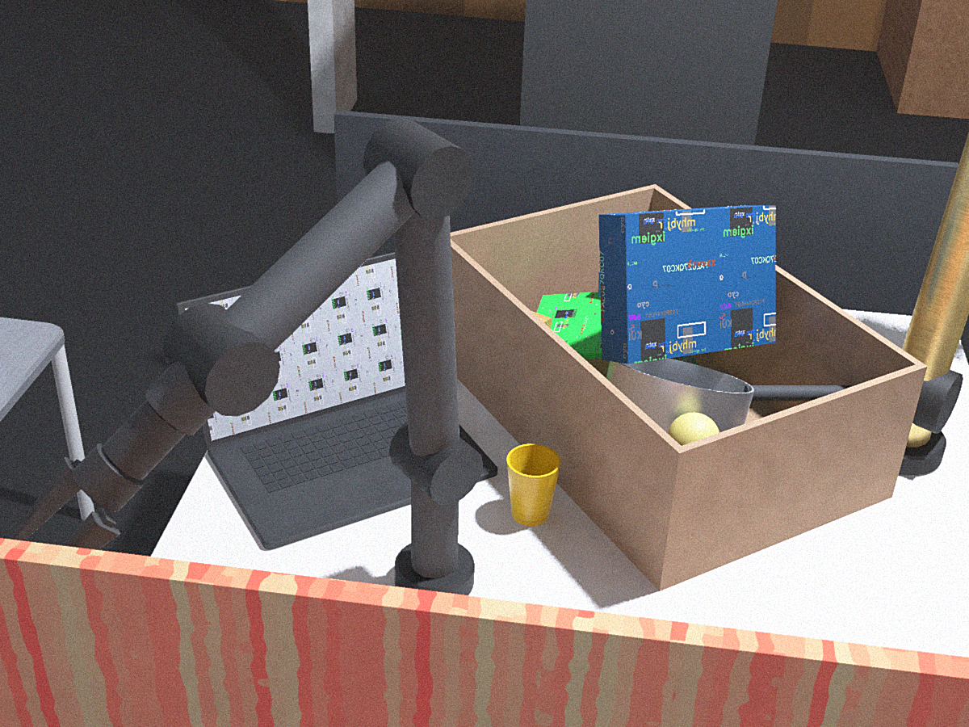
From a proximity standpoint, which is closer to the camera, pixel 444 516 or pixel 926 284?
pixel 444 516

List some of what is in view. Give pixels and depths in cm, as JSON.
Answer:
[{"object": "cup", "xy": [532, 482], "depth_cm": 164.7}]

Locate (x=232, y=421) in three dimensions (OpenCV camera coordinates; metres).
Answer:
(-0.359, 0.082, 1.811)

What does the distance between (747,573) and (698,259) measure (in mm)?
423

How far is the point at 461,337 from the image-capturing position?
1934 millimetres

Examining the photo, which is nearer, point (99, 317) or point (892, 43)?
point (99, 317)

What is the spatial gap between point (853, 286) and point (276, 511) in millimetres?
1292

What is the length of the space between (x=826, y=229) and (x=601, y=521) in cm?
97.1

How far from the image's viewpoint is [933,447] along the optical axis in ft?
5.960

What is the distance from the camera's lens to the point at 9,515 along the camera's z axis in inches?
104.78

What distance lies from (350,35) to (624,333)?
2982 mm

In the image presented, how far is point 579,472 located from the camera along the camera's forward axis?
5.617ft

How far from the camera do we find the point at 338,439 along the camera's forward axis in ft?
5.994

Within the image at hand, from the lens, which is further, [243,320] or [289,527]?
[289,527]

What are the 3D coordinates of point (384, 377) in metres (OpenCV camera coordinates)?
(-0.150, 0.021, 1.911)

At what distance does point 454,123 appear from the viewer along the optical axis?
7.838ft

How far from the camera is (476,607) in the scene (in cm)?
88.1

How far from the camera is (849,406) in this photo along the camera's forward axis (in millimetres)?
1609
